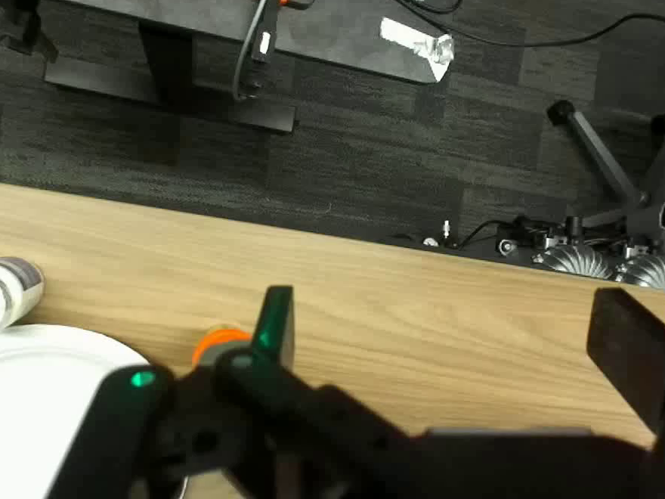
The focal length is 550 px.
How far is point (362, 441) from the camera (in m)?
0.085
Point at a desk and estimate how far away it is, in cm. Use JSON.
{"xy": [428, 317], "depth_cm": 50.7}
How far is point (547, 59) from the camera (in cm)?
172.5
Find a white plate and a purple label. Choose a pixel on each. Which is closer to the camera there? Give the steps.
White plate: pixel (5, 416), depth: about 42.2 cm
Purple label: pixel (25, 275), depth: about 38.1 cm
Depths: 38.1 < 42.2
Closer to the camera: purple label
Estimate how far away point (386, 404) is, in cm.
50.2
